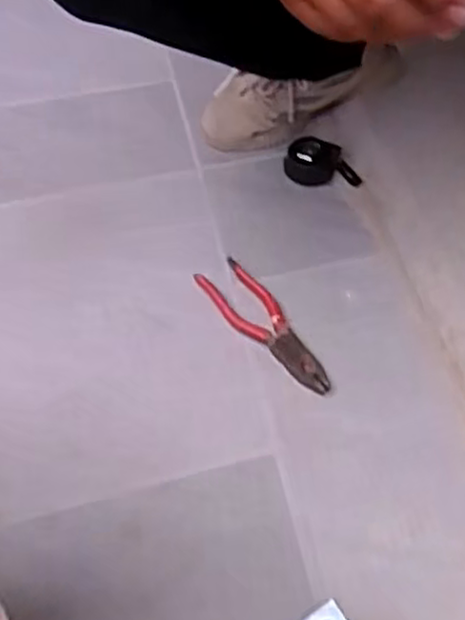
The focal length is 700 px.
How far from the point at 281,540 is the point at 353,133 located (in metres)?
0.519

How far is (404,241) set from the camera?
0.801m

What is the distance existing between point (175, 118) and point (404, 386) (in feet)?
1.498

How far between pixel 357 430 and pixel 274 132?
409mm

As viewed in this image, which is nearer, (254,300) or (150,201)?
(254,300)

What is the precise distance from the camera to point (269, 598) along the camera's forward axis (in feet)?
1.998

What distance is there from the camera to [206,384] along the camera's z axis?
2.358 feet

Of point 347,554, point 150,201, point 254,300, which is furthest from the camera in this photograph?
point 150,201

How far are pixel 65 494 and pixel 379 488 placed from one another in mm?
282

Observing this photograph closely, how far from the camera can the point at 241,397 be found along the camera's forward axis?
0.708 meters

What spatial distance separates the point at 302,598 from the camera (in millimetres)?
605

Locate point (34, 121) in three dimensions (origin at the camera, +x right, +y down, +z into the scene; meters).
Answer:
(-0.260, -0.254, 0.954)

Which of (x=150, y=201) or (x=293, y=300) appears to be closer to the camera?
(x=293, y=300)

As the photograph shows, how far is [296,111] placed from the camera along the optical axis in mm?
900

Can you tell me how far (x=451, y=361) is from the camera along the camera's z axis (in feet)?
2.328

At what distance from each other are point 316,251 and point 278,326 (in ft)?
0.381

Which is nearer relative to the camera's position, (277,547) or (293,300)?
(277,547)

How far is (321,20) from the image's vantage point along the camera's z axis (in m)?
0.377

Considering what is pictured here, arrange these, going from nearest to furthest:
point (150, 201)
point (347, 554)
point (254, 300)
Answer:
point (347, 554) → point (254, 300) → point (150, 201)

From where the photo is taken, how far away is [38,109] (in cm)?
97.3

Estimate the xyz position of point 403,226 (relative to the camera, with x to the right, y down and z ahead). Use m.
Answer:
(0.204, -0.100, 0.812)

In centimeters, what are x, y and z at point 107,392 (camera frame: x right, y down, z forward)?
(-12.1, 7.9, 72.6)

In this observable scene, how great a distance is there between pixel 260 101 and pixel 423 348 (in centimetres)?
38.6
